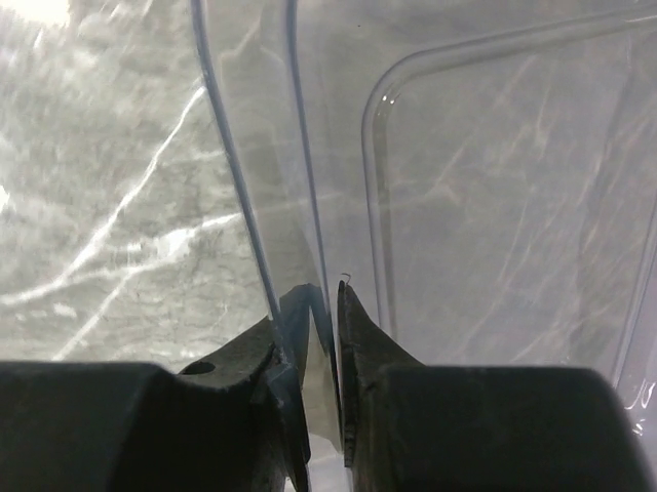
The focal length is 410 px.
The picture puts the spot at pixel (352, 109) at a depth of 0.19 m.
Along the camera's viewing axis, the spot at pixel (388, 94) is 0.19 m out.
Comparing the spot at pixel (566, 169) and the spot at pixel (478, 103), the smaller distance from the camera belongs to the spot at pixel (478, 103).
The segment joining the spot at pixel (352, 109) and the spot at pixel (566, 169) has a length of 0.15 m.
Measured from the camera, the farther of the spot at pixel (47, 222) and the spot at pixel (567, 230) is the spot at pixel (567, 230).
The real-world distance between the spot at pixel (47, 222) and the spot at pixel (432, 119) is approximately 0.18 m.
